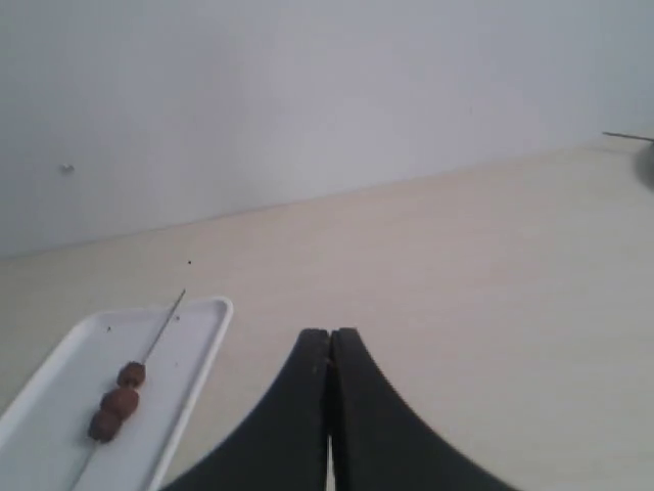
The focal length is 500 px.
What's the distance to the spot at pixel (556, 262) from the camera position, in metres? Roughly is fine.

It's about 0.47 metres away.

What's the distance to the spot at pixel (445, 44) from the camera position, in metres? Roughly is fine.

It's about 0.60 metres away.

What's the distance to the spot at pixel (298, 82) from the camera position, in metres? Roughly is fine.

It's about 0.64 metres away.

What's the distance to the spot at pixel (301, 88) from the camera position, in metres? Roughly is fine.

It's about 0.64 metres away.

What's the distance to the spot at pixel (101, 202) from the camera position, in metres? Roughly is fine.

It's about 0.77 metres away.

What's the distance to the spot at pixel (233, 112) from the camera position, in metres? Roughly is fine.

It's about 0.67 metres away.

